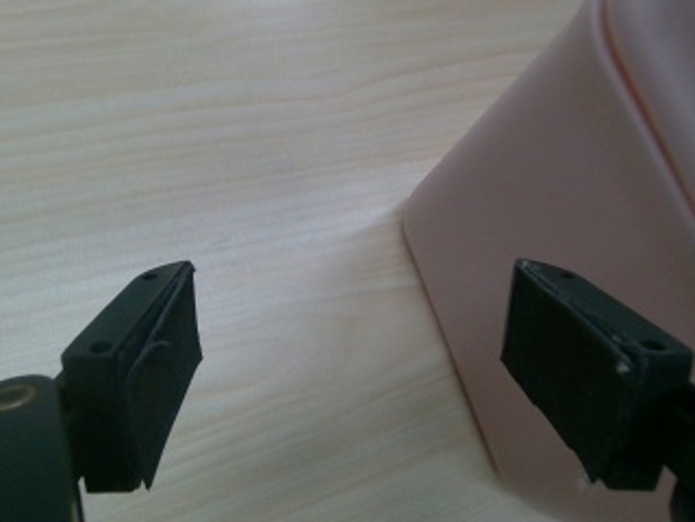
* **depth of the spot at pixel (287, 148) (cm):** 21.8
* **depth of the spot at pixel (357, 305) (cm):** 20.9
* **depth of the spot at pixel (285, 355) (cm):** 19.5
* **depth of the spot at pixel (370, 42) (cm):** 24.5
